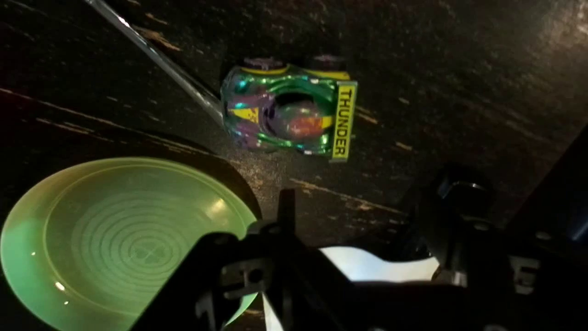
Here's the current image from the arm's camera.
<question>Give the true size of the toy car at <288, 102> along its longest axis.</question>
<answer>A ruler laid along the toy car at <288, 102> would read about 0.081 m.</answer>
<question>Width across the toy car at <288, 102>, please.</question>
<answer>The toy car at <288, 102> is roughly 0.050 m across.</answer>
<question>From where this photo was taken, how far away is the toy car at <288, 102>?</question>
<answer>As far as I can tell, the toy car at <288, 102> is 0.196 m from the camera.</answer>
